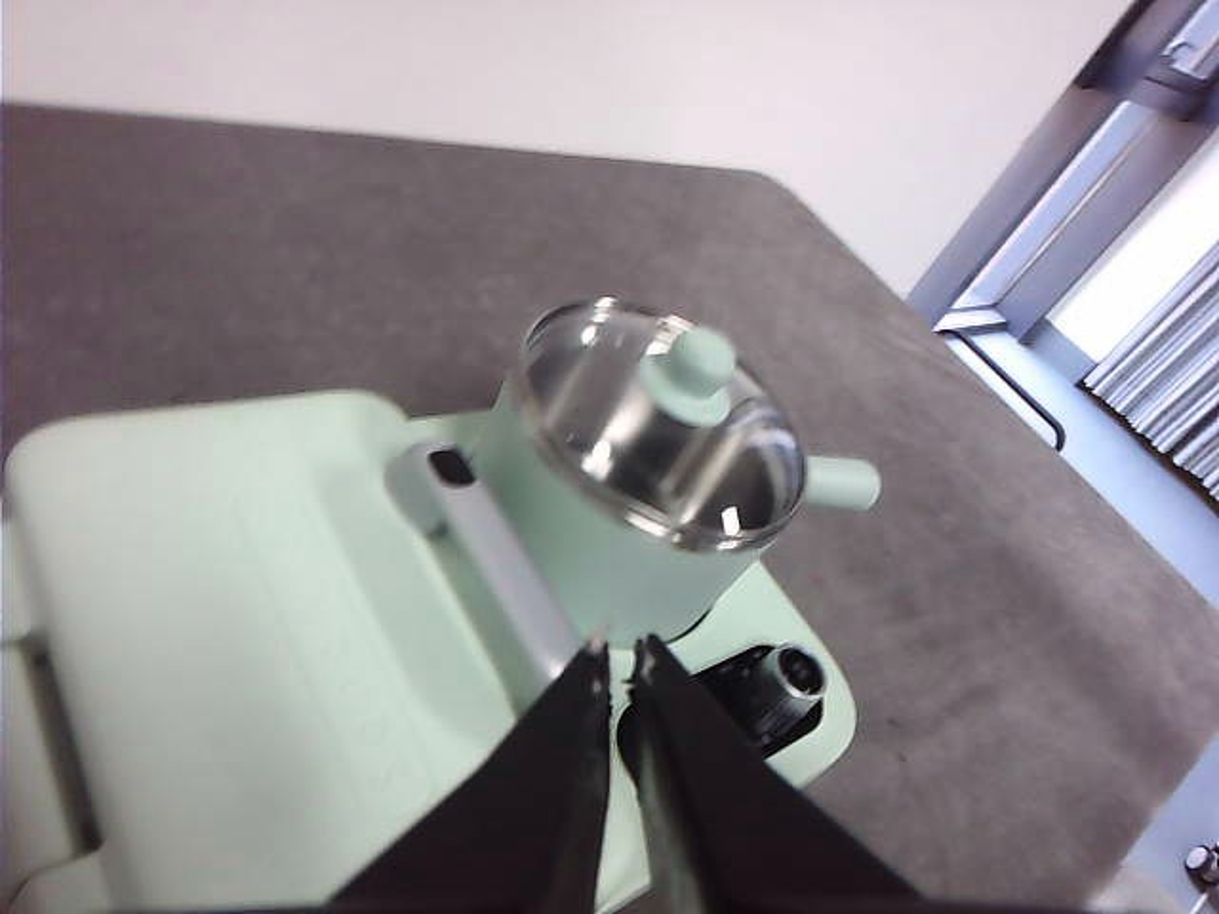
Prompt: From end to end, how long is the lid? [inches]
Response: 6in

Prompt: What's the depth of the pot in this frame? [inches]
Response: 15in

